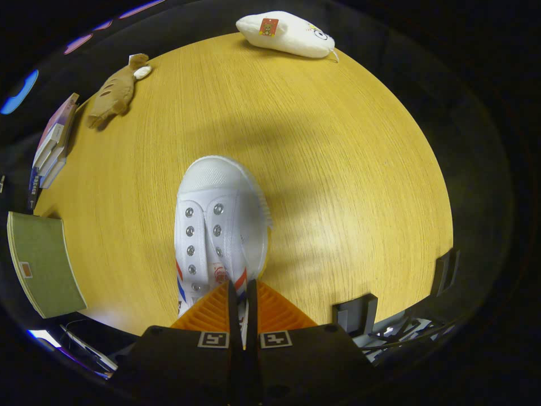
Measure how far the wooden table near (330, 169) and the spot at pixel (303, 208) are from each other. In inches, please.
~2.4 inches
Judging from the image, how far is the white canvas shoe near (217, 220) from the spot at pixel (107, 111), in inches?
~14.4 inches
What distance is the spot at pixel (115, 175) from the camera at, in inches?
~8.7 inches
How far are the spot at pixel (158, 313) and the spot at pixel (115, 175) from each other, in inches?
~10.4 inches
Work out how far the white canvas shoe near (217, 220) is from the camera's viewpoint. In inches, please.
~5.4 inches
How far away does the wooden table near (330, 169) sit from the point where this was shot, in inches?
~8.0 inches
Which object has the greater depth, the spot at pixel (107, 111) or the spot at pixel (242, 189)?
the spot at pixel (107, 111)
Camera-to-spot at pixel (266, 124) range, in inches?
~8.4 inches
